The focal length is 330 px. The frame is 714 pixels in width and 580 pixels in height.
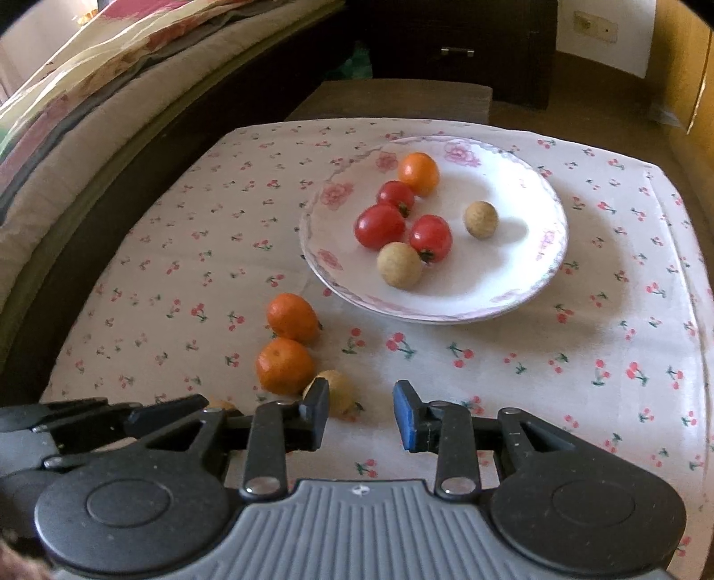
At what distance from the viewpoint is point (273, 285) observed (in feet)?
0.80

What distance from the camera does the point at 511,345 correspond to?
7.38 inches

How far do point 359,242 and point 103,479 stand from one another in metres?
0.22

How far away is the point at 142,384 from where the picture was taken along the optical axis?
21.9 centimetres

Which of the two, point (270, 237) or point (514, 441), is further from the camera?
point (270, 237)

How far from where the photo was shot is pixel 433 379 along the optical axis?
187 mm

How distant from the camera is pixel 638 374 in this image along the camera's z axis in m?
0.15

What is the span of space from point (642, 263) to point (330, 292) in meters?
0.25

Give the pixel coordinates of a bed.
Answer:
(89,111)

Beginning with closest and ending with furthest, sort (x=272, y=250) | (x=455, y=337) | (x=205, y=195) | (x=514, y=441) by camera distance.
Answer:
1. (x=514, y=441)
2. (x=455, y=337)
3. (x=272, y=250)
4. (x=205, y=195)

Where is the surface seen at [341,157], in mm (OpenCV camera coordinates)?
(-20, -158, 321)

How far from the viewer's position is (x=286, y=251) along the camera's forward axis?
26.0cm

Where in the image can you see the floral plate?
(512, 267)

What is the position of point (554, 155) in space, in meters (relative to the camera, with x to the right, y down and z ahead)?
(0.193, -0.154, 0.263)

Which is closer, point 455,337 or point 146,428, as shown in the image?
point 146,428

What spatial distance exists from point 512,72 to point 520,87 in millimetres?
54

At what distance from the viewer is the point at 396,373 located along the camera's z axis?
194 mm

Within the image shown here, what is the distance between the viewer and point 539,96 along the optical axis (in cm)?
71.7

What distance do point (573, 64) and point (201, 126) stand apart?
1267 millimetres
